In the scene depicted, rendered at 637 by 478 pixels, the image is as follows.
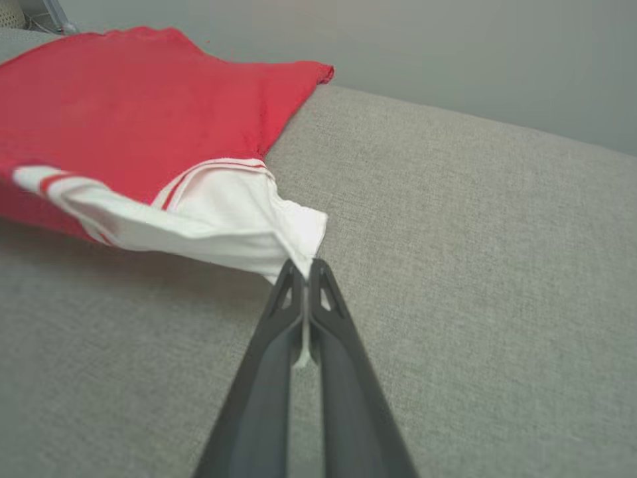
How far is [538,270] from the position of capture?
209 millimetres

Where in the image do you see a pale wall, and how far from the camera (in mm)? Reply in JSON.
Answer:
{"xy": [467, 53], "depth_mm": 430}

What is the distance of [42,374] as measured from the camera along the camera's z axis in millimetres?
153

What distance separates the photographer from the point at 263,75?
1.011 feet

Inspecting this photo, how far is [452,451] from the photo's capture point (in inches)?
5.88

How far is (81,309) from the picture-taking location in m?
0.17

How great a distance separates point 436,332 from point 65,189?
0.666 feet

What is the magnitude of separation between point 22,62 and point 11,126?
0.407 ft

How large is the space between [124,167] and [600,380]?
30.8 cm

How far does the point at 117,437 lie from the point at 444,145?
29.5 cm

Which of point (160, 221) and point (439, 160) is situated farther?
point (439, 160)

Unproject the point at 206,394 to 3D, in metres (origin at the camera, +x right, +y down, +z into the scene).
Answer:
(-0.054, 0.075, 0.154)

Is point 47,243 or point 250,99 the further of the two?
point 250,99

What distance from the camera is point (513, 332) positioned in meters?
0.18

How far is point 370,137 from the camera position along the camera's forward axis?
27.6 centimetres

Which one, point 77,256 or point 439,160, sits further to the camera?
point 439,160

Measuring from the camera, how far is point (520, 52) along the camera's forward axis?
0.41 metres

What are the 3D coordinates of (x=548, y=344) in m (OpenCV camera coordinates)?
(0.123, 0.057, 0.182)
